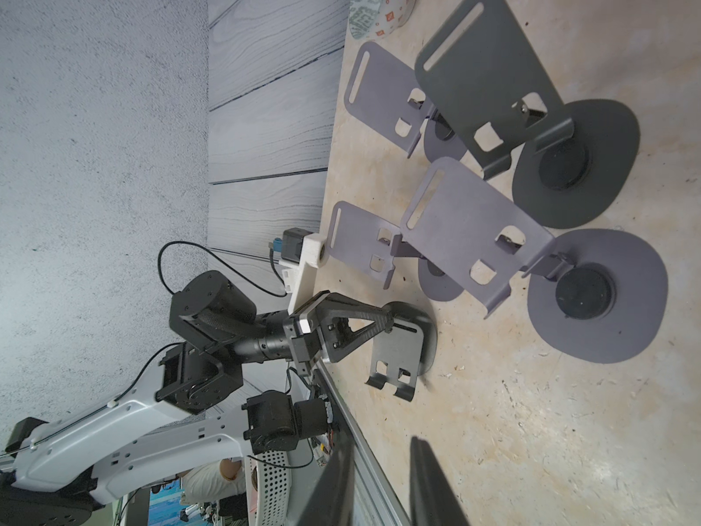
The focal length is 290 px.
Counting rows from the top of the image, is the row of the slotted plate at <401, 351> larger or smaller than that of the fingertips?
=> smaller
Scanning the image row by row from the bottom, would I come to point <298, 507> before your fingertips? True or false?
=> true
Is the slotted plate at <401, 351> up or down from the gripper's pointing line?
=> down
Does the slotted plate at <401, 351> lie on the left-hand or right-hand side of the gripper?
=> right
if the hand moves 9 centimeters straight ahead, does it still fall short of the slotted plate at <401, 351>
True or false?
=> true
